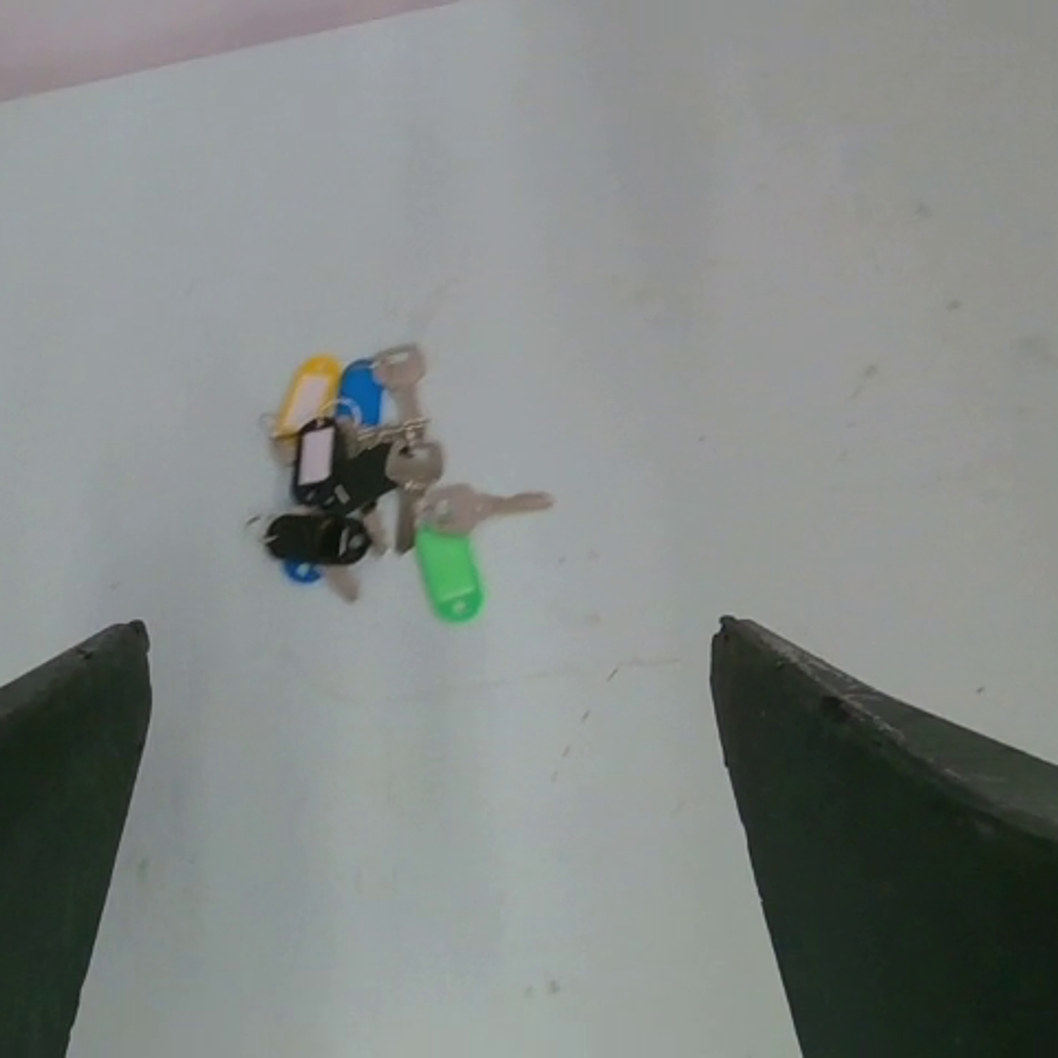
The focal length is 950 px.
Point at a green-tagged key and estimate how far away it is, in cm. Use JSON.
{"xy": [444, 552], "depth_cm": 40.6}
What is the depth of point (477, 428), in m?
0.428
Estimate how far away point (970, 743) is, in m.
0.097
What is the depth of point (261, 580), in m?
0.424
